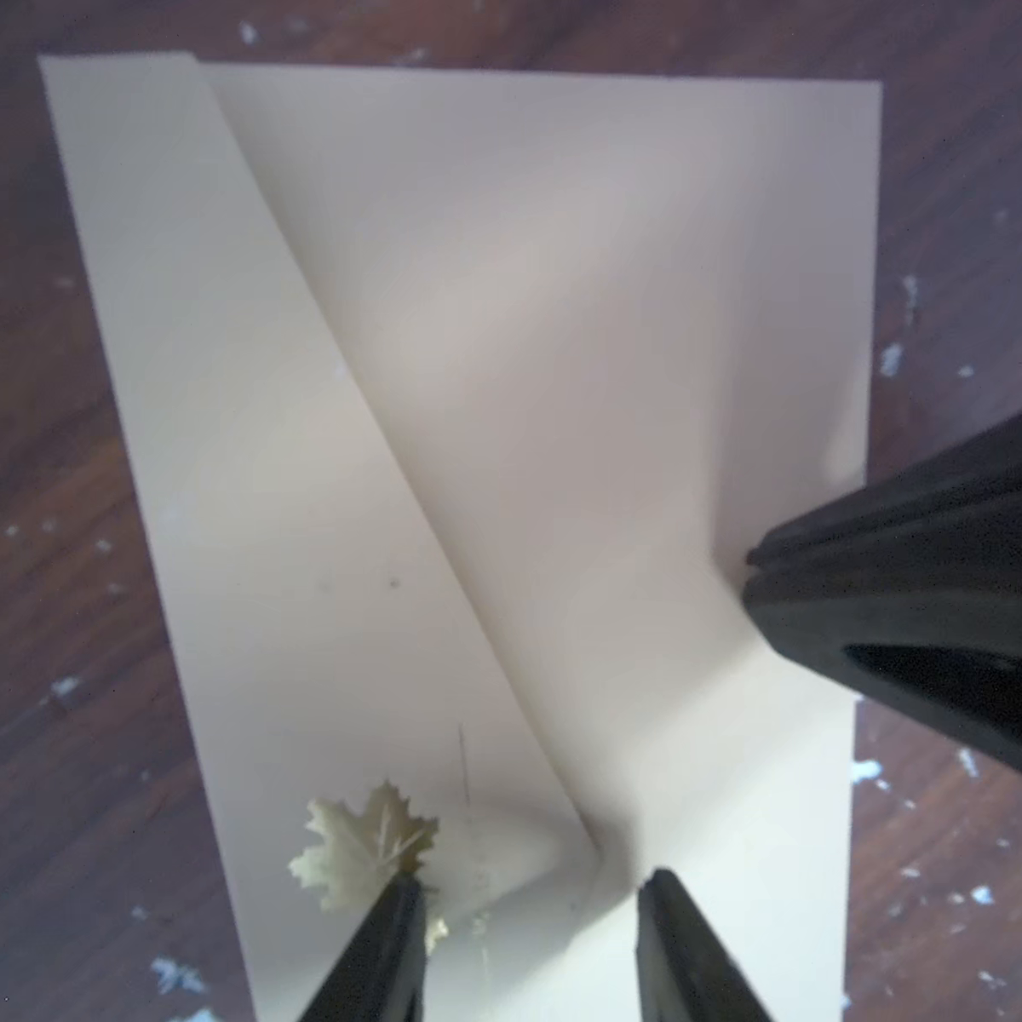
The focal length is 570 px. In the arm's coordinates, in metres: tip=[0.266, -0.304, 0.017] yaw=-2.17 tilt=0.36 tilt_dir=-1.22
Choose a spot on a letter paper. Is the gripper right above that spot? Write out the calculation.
Letter paper: at (530, 973)
Going straight down, the gripper lands at: (525, 848)
Offset right in the picture: about 0.001 m
Offset up in the picture: about -0.025 m
Picture right, in the arm's axes = (cos(yaw), sin(yaw)) = (cos(-2.17), sin(-2.17)) = (-0.564, -0.826)
Picture up, in the arm's axes = (-sin(yaw), cos(yaw)) = (0.826, -0.564)
Move = offset right * picture right + offset up * picture up = 0.001 * (-0.564, -0.826) + (-0.025) * (0.826, -0.564) = (-0.021, 0.013) m
Goal = tip + move = (0.266, -0.304) + (-0.021, 0.013) = (0.245, -0.291) m
Distance to move = sqrt((-0.021)^2 + 0.013^2) = 0.025 m
Lined up (within 0.02 m)? 0.025 >= 0.02, so no
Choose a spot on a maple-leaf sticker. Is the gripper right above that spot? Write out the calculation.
Maple-leaf sticker: at (369, 846)
Going straight down, the gripper lands at: (525, 848)
Offset right in the picture: about -0.025 m
Offset up in the picture: about 0.003 m
Picture right, in the arm's axes = (cos(yaw), sin(yaw)) = (cos(-2.17), sin(-2.17)) = (-0.564, -0.826)
Picture up, in the arm's axes = (-sin(yaw), cos(yaw)) = (0.826, -0.564)
Move = offset right * picture right + offset up * picture up = -0.025 * (-0.564, -0.826) + 0.003 * (0.826, -0.564) = (0.017, 0.019) m
Goal = tip + move = (0.266, -0.304) + (0.017, 0.019) = (0.283, -0.285) m
Distance to move = sqrt(0.017^2 + 0.019^2) = 0.025 m
Lined up (within 0.02 m)? 0.025 >= 0.02, so no
